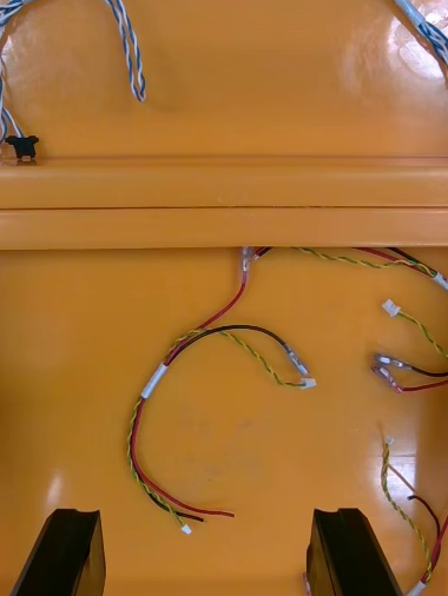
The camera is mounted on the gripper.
1. how far is it pixel x=52, y=469 to pixel x=447, y=147
[centimeters] Round it.
Approximately 28 centimetres
2. Ranking pixel x=56, y=117 and pixel x=39, y=468 by distance from the camera, which comes out farther?
Pixel x=39, y=468
3. is pixel x=447, y=147 behind pixel x=52, y=469 depth-wise
(yes/no)
No
